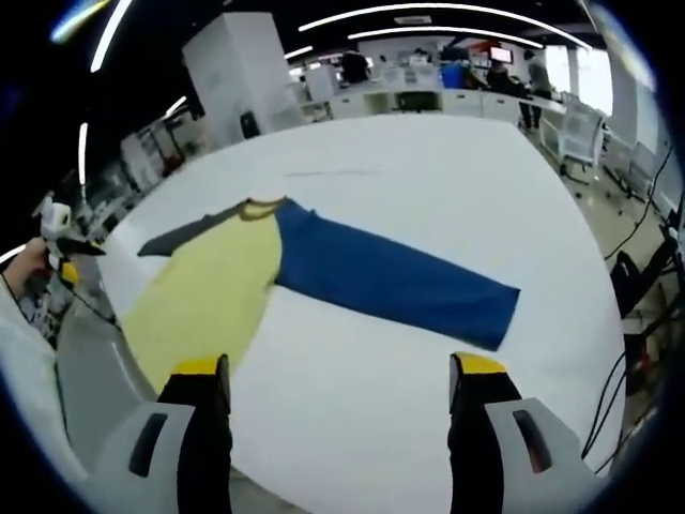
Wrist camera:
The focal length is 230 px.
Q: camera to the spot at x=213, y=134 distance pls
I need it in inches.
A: That's 108.5 in.
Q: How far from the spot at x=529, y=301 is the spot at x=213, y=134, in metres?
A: ~3.886 m
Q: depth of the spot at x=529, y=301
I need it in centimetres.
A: 19.4 cm, roughly.
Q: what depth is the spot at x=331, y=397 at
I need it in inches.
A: That's 7.5 in.
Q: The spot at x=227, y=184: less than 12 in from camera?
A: no
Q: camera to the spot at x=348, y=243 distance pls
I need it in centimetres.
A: About 33.1 cm from the camera.
